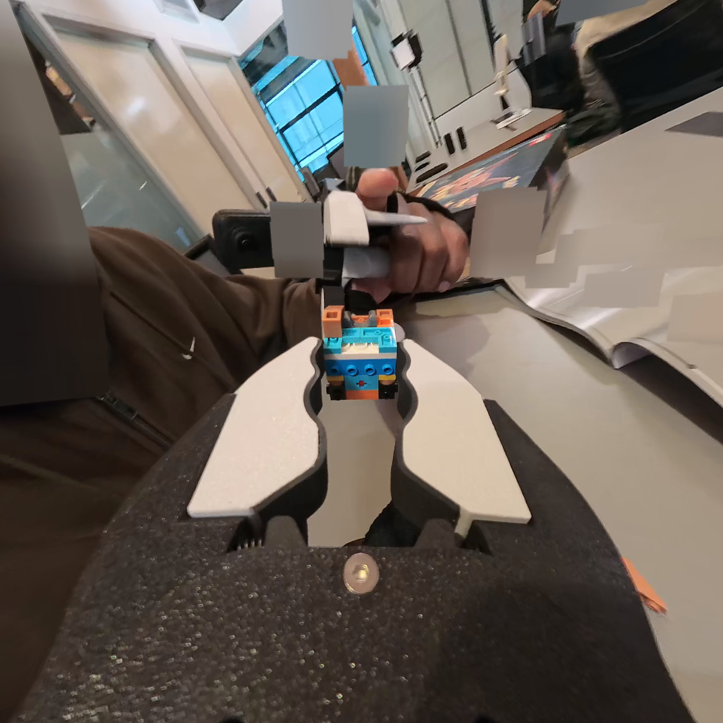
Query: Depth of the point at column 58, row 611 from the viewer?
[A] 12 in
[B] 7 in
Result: [B] 7 in
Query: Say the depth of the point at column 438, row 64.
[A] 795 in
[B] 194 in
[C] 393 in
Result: [B] 194 in
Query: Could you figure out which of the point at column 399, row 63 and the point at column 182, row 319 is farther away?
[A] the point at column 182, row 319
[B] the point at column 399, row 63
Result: [B] the point at column 399, row 63
